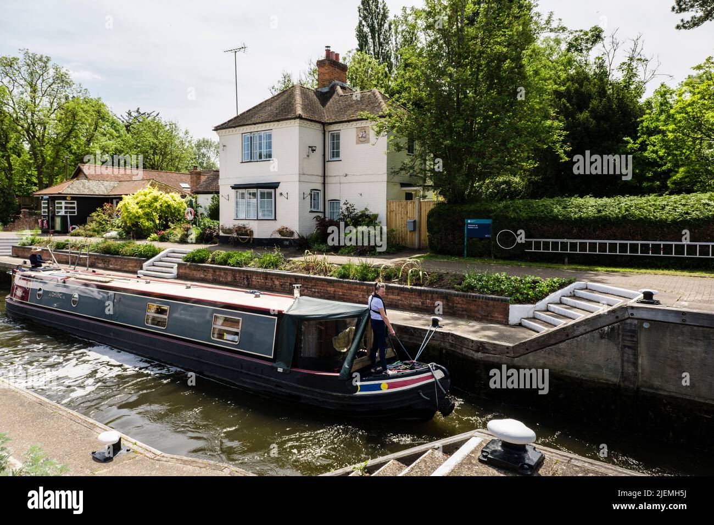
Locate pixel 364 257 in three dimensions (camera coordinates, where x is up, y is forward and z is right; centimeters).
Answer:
(21, 1842, 29)

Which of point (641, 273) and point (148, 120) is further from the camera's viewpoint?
point (148, 120)

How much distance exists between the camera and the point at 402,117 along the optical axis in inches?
726

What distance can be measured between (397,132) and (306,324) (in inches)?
463

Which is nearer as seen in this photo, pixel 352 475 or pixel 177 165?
pixel 352 475

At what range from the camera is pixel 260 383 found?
29.3ft

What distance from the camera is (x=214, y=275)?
56.0 ft

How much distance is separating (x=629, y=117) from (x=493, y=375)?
18.1 metres

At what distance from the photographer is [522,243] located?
1562 cm

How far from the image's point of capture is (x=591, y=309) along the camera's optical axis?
9656mm

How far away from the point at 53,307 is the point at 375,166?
1358 centimetres

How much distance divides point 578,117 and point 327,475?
21.8 metres

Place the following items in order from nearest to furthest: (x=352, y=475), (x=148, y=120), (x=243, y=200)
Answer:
(x=352, y=475) → (x=243, y=200) → (x=148, y=120)

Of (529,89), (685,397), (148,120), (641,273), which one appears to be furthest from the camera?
(148,120)

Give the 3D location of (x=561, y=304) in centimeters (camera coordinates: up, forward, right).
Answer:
(-98, 1083, 476)

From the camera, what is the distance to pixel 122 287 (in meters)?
12.1

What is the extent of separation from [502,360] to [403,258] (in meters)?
8.98

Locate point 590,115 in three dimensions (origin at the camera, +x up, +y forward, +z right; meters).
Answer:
(6.80, 21.39, 10.74)

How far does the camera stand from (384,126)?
18.7 m

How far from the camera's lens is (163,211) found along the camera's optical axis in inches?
1086

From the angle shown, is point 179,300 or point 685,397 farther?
point 179,300

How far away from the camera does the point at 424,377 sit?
777cm

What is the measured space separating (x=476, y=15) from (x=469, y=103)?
150 inches
